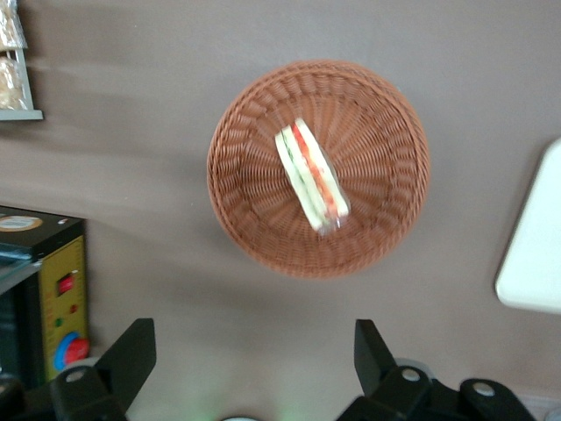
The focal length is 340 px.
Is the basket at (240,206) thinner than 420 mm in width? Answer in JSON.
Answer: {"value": true}
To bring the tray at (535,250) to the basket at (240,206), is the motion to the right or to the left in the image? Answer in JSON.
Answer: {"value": "left"}
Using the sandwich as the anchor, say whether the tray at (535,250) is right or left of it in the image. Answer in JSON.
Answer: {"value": "right"}
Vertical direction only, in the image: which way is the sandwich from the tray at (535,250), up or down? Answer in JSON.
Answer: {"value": "up"}
